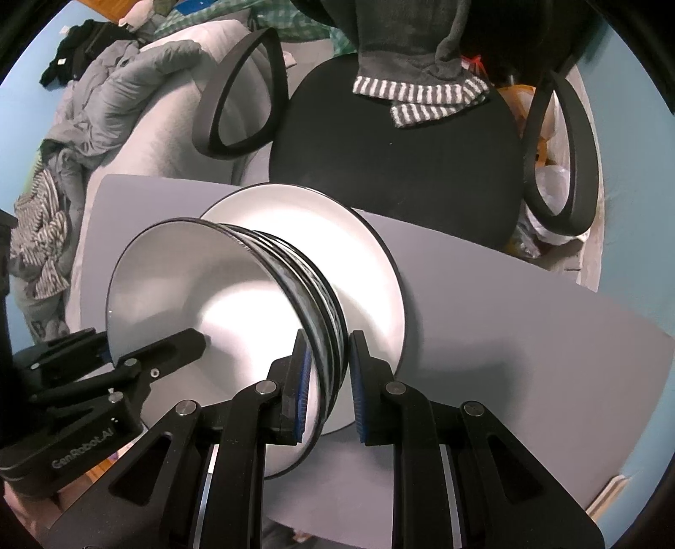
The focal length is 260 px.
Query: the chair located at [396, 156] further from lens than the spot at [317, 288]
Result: yep
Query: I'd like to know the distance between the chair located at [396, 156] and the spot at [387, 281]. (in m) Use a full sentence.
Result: A straight line from the chair located at [396, 156] to the spot at [387, 281] would be 0.346 m long.
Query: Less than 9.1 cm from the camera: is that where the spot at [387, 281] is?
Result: nope
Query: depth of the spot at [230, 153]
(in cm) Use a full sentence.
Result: From the lens, the spot at [230, 153] is about 37.4 cm away.
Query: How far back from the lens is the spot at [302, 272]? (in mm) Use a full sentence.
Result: Along the camera's viewing axis, the spot at [302, 272] is 103 mm out.
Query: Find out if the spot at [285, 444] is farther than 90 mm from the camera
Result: nope
